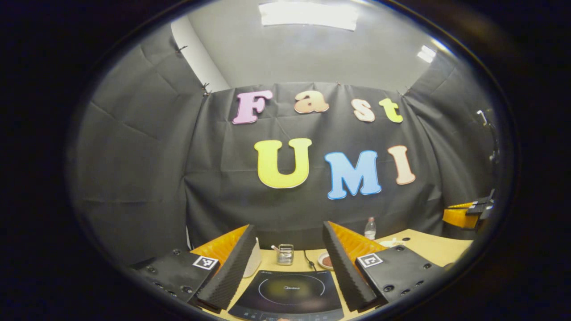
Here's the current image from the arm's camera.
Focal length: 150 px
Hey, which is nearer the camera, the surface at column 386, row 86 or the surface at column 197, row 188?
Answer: The surface at column 197, row 188
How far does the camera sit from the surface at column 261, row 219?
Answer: 0.776 m
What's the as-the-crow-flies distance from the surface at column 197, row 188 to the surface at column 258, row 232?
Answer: 0.511 m
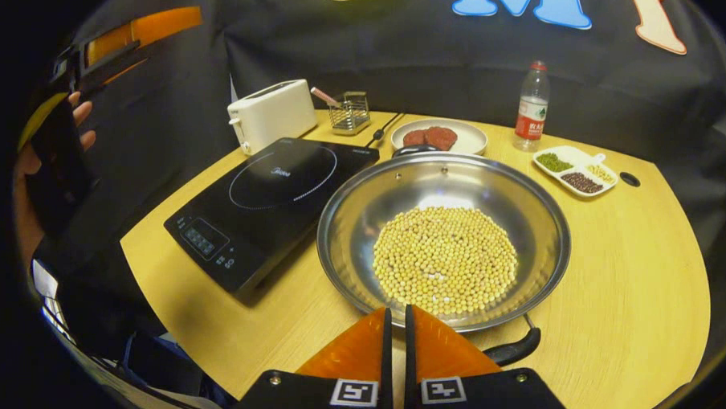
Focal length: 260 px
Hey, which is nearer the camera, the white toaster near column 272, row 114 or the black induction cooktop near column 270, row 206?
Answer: The black induction cooktop
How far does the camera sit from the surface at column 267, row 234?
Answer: 0.290 m
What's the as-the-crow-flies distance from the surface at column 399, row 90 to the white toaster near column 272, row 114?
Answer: 0.358 m
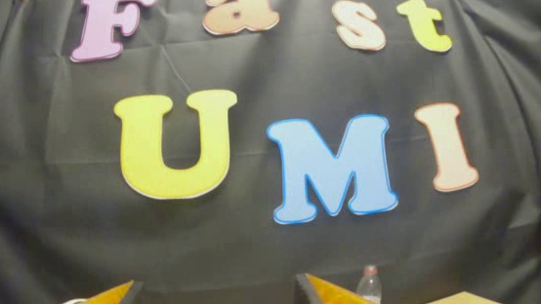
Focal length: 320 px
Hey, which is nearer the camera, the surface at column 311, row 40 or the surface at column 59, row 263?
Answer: The surface at column 59, row 263
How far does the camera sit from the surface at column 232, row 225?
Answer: 0.801 m
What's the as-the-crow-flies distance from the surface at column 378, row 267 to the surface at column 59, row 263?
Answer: 0.924 m
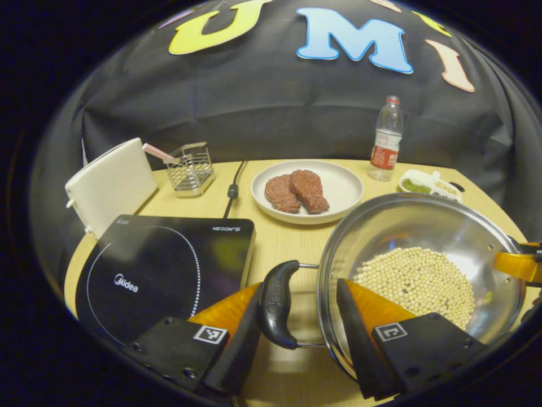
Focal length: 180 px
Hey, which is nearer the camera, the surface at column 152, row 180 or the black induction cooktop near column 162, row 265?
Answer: The black induction cooktop near column 162, row 265
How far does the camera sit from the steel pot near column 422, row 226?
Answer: 0.185 m
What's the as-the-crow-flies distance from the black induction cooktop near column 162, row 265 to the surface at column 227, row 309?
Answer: 0.119 m
